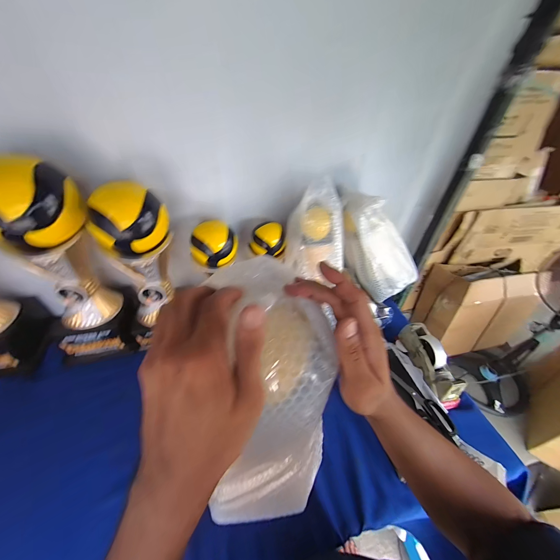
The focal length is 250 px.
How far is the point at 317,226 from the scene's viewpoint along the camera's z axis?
663 mm

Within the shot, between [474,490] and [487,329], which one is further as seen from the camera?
[487,329]

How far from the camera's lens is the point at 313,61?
0.763m

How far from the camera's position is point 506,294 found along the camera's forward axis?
1348 millimetres

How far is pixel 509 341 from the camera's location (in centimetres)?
149.8

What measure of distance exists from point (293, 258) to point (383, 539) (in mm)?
1383

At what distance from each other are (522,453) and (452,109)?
1.563 metres

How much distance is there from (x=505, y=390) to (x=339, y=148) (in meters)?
1.538

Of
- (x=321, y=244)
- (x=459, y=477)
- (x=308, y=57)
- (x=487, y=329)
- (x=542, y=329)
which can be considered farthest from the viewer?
(x=487, y=329)

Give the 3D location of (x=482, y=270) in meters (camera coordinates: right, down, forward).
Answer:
(1.135, -0.053, 1.377)

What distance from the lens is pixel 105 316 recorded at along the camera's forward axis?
0.681m

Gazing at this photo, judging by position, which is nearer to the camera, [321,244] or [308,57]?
[321,244]

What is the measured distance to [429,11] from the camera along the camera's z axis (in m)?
0.617

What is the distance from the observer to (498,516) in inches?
11.07

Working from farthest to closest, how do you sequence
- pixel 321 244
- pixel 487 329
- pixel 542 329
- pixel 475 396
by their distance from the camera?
pixel 487 329 → pixel 475 396 → pixel 542 329 → pixel 321 244

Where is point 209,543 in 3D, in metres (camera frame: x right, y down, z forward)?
(-0.128, 0.476, 0.443)

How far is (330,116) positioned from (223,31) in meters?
0.385

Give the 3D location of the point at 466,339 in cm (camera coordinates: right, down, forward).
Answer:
(130.8, 41.6, 172.0)

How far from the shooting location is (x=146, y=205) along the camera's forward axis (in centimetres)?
54.4

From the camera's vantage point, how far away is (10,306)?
68.3cm

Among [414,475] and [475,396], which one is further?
[475,396]

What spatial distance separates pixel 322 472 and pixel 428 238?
2.400 ft

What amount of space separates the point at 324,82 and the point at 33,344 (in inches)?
46.41
